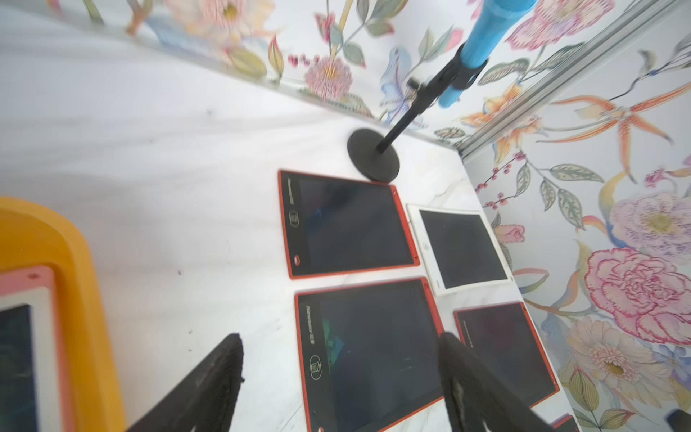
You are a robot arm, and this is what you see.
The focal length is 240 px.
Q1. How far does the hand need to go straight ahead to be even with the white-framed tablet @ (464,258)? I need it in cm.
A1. 30.8 centimetres.

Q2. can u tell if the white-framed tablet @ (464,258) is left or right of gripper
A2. Right.

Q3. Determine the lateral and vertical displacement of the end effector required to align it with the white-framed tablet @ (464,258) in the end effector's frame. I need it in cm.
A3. Right by 23.1 centimetres; down by 19.4 centimetres.

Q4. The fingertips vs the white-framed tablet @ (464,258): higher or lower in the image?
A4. Lower.

